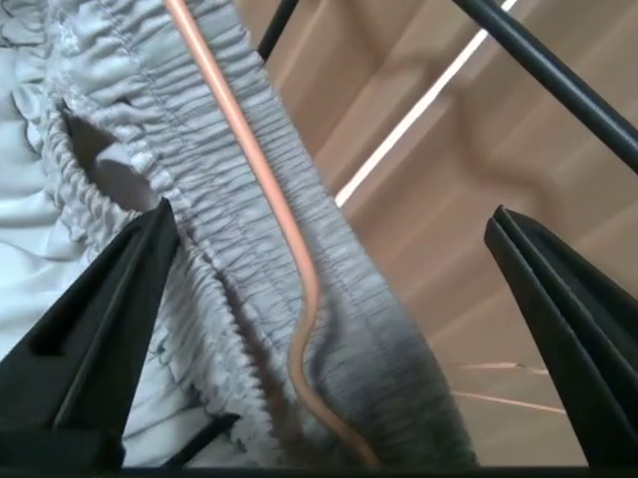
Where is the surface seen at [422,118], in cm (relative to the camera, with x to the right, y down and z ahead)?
(15.4, -18.0, 65.2)

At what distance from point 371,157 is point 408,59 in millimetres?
164

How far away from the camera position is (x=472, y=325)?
748 millimetres

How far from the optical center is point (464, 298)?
0.734 metres

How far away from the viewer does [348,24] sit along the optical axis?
639mm

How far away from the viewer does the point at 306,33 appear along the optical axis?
70.9 cm

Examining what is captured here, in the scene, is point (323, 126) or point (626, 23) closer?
point (626, 23)

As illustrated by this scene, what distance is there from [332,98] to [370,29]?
0.407ft

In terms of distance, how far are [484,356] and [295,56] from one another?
616mm

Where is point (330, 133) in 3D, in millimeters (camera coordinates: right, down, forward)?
(19, -181, 740)

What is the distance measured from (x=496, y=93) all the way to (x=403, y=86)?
13.5 cm

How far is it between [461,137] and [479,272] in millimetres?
221

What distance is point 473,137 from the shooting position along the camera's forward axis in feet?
2.024

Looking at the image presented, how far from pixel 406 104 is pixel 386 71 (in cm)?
5.8

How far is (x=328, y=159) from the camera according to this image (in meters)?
0.772

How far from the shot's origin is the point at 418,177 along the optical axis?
2.265 feet

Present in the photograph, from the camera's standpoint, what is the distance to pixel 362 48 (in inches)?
25.42

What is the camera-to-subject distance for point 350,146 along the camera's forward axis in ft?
2.412

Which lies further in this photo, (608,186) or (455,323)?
(455,323)

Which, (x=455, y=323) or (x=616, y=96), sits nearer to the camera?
(x=616, y=96)

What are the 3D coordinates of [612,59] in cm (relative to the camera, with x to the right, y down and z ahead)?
(33.3, -20.5, 49.9)
